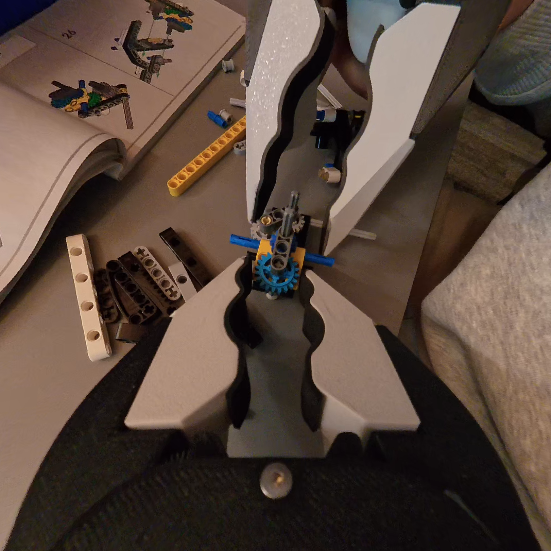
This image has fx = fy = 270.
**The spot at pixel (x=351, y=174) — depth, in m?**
Roughly 0.124 m.

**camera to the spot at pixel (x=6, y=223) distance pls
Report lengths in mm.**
Roughly 141 mm.

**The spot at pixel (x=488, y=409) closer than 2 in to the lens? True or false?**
False.

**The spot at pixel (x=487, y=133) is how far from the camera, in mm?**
Roughly 1394 mm.

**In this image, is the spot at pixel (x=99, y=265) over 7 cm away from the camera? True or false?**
True.

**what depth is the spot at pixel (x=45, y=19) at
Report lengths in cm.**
Roughly 21.6 cm.

